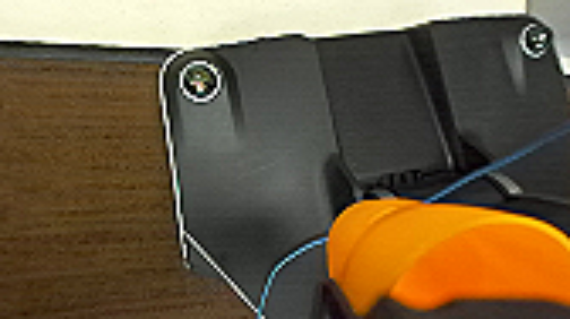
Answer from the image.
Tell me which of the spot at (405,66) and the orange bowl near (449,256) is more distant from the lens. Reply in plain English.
Probably the spot at (405,66).

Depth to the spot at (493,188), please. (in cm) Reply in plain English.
The spot at (493,188) sits about 38.5 cm away.

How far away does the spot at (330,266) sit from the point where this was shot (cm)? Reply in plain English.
Approximately 16.5 cm.

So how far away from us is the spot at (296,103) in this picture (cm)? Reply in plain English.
It's about 43.1 cm away.

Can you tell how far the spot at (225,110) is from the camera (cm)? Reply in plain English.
41.7 cm or so.

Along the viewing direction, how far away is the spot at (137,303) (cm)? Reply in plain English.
Somewhere near 64.3 cm.

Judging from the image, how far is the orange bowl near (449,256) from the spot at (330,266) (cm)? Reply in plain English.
Just about 6.4 cm.

